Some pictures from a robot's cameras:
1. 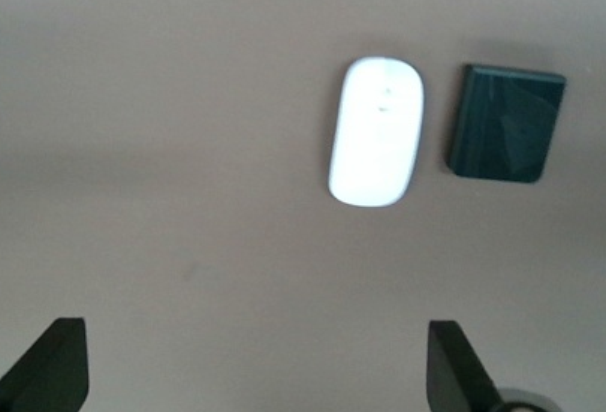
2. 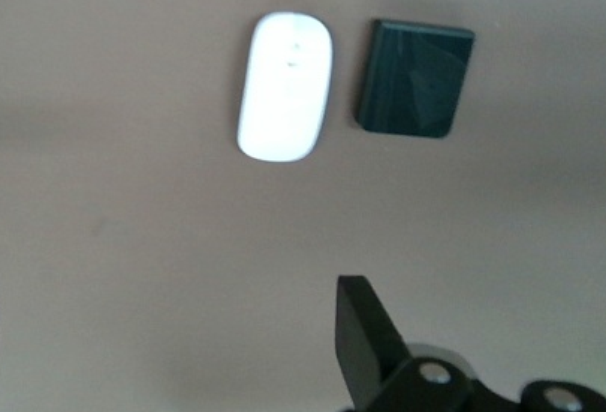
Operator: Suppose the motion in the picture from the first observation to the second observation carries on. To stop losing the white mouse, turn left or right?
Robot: Left.
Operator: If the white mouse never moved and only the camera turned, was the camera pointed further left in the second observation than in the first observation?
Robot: No.
